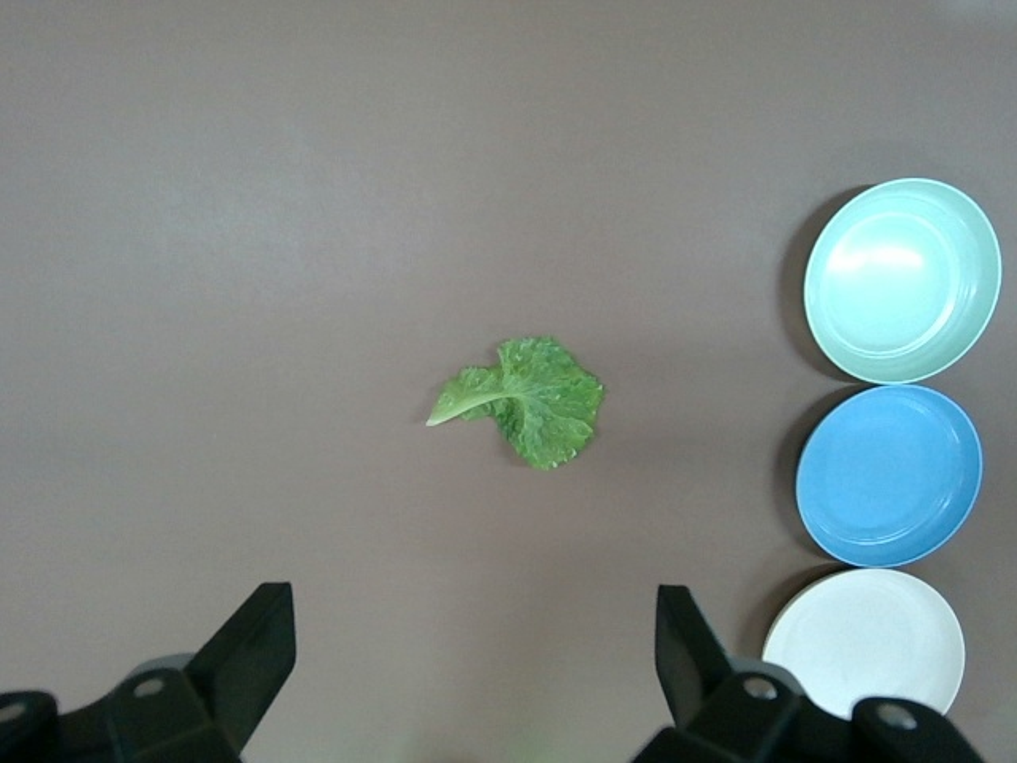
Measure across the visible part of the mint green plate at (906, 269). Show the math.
Real size ≈ 19.6 cm
Opposite edges: (902, 180), (902, 382)
Apparent size = 382 − 180 = 202 px
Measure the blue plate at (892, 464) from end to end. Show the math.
Real size ≈ 19.5 cm
Opposite edges: (798, 476), (981, 476)
Apparent size = 981 − 798 = 183 px
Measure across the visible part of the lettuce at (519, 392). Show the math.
Real size ≈ 14.0 cm
Opposite edges: (463, 370), (593, 422)
Apparent size = √((593 − 463)² + (422 − 370)²) = 140 px
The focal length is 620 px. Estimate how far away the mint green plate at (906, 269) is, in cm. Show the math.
Distance = focal length × real size ÷ apparent size = 620 × 19.6 ÷ 202 = 60.2 cm
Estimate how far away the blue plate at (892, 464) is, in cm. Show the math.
Distance = focal length × real size ÷ apparent size = 620 × 19.5 ÷ 183 = 66.1 cm
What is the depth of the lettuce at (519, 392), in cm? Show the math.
Distance = focal length × real size ÷ apparent size = 620 × 14.0 ÷ 140 = 62.0 cm
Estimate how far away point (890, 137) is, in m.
0.595
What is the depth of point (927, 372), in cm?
61.4
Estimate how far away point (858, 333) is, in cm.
61.8
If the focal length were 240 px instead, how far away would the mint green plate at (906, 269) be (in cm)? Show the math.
Distance = focal length × real size ÷ apparent size = 240 × 19.6 ÷ 202 = 23.3 cm
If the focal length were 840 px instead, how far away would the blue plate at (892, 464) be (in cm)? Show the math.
Distance = focal length × real size ÷ apparent size = 840 × 19.5 ÷ 183 = 89.5 cm
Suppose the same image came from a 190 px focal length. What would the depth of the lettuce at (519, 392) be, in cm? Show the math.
Distance = focal length × real size ÷ apparent size = 190 × 14.0 ÷ 140 = 19.0 cm
